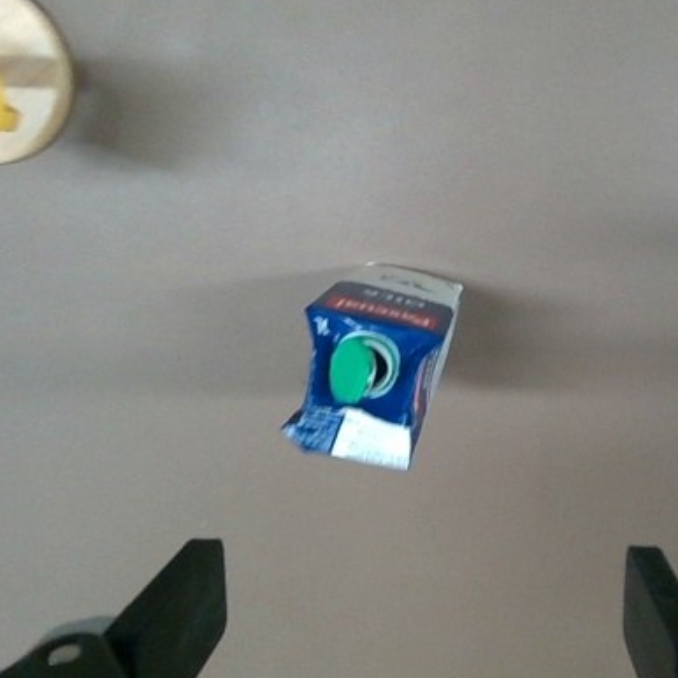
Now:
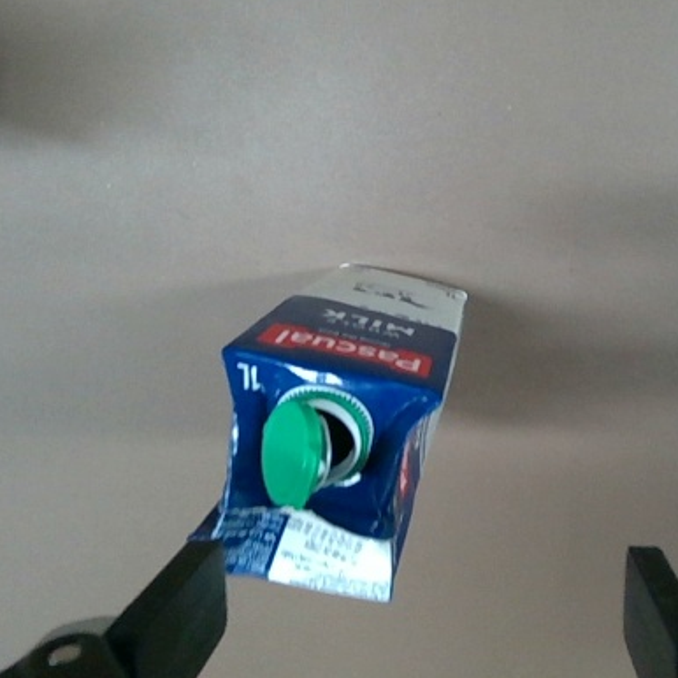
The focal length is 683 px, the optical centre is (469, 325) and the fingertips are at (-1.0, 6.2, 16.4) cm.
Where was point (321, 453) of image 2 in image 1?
[370, 370]
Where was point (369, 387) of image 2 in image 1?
[397, 333]
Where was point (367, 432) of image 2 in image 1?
[396, 361]
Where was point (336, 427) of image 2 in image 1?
[378, 356]
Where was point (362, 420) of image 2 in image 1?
[393, 353]
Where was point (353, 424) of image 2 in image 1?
[388, 355]
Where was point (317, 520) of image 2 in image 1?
[364, 415]
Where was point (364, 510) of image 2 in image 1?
[394, 408]
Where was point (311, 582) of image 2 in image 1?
[358, 456]
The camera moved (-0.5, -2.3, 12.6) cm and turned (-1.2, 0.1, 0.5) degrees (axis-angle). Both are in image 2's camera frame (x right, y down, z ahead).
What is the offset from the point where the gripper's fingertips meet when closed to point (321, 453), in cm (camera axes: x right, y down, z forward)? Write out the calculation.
Match in image 1: (370, 370)
Lens distortion: small
Without the rotation = (370, 370) rotated by (1.2, -0.1, -0.5) degrees = (369, 357)
Parallax in y = 357 - 453 = -96 px
Pixels from centre = 357 - 325 = 32 px
Depth = (focal length · move down - pixels from centre · move ahead) / parallax = (683 · (-2.3) - 32 · 12.6) / (-96) = (-1570.9 - 403.2) / (-96) = -1974.1 / (-96) = 20.6 cm
Right of the camera = (x - centre x) · depth / focal length = (321 - 469) · 20.6 / 683 = -4.5 cm
Down from the camera = (y - centre y) · depth / focal length = (453 - 325) · 20.6 / 683 = 3.9 cm
From the fingertips = (right, down, depth) - fingertips = (-4.5, 3.9, 20.6) - (-1.0, 6.2, 16.4) = (-3.5, -2.3, 4.2) cm
Would the fingertips close on that exact spot? no
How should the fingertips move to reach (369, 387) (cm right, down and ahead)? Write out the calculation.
Match in image 1: (397, 333)
Lens distortion: small
Without the rotation = (397, 333) rotated by (1.2, -0.1, -0.5) degrees = (396, 319)
Parallax in y = 319 - 387 = -68 px
Pixels from centre = 319 - 325 = -6 px
Depth = (focal length · move down - pixels from centre · move ahead) / parallax = (683 · (-2.3) - (-6) · 12.6) / (-68) = (-1570.9 - (-75.6)) / (-68) = -1495.3 / (-68) = 22.0 cm
Right of the camera = (x - centre x) · depth / focal length = (369 - 469) · 22.0 / 683 = -3.2 cm
Down from the camera = (y - centre y) · depth / focal length = (387 - 325) · 22.0 / 683 = 2.0 cm
From the fingertips = (right, down, depth) - fingertips = (-3.2, 2.0, 22.0) - (-1.0, 6.2, 16.4) = (-2.2, -4.2, 5.6) cm
Would the fingertips close on that exact spot? no
